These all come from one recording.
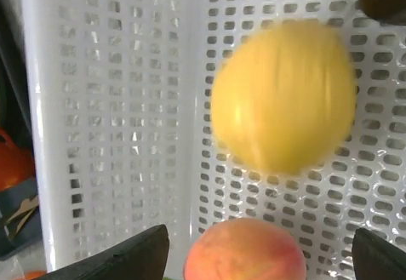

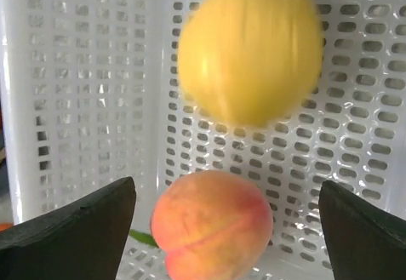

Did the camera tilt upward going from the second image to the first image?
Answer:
yes
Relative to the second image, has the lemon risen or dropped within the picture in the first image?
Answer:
dropped
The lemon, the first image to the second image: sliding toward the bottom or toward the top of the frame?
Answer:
toward the top
